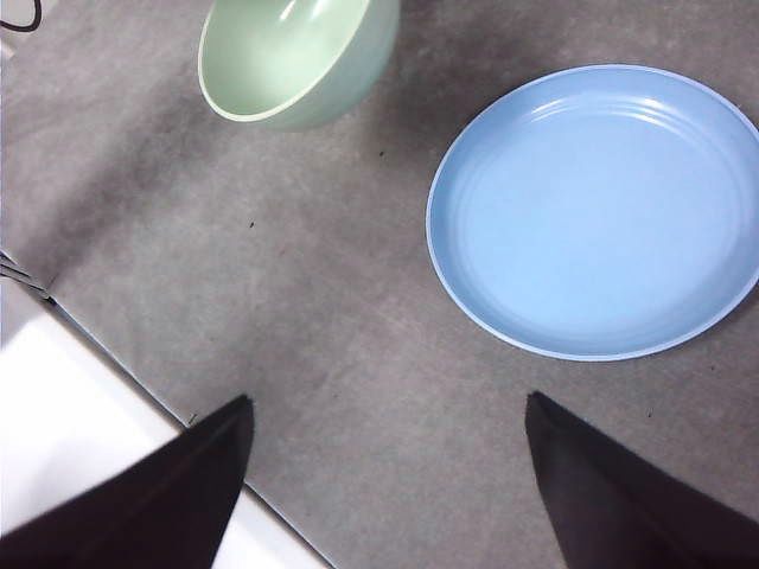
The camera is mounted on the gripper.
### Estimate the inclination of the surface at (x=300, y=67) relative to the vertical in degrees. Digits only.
68

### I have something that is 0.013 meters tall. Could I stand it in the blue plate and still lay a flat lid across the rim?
Yes.

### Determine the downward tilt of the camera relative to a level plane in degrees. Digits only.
60

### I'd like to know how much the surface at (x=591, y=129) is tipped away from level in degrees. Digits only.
1

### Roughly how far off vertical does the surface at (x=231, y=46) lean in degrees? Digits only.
36

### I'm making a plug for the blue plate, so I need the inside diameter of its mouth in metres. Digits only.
0.192

